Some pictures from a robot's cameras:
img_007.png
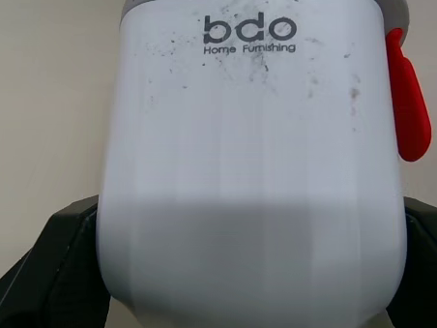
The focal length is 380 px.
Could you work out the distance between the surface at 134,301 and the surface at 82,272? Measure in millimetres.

11 mm

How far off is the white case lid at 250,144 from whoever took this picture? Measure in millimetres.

71 mm

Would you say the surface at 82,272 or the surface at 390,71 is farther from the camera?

The surface at 390,71

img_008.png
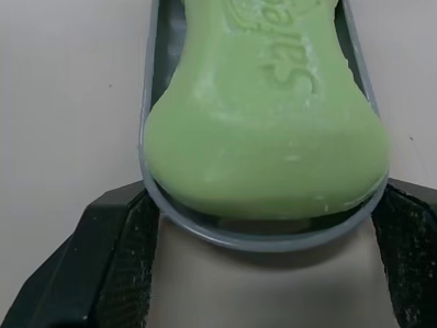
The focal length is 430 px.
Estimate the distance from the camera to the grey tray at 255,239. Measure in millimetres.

84 mm

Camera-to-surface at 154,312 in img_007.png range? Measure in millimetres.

69 mm

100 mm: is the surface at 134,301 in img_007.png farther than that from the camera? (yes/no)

No

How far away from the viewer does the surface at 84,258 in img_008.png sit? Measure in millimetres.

66 mm

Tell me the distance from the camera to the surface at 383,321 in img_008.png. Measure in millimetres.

88 mm

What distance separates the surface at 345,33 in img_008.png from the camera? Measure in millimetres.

116 mm

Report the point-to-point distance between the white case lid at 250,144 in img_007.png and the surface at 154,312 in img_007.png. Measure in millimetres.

36 mm

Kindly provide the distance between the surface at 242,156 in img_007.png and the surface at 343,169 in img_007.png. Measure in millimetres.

18 mm

